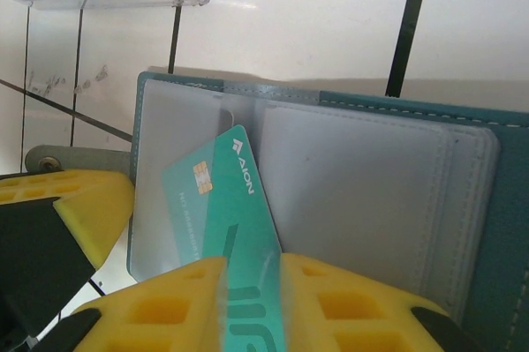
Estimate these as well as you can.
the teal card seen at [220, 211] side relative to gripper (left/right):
left
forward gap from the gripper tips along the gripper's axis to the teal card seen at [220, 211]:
1.2 inches
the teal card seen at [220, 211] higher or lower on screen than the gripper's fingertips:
higher
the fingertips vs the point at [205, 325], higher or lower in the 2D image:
higher
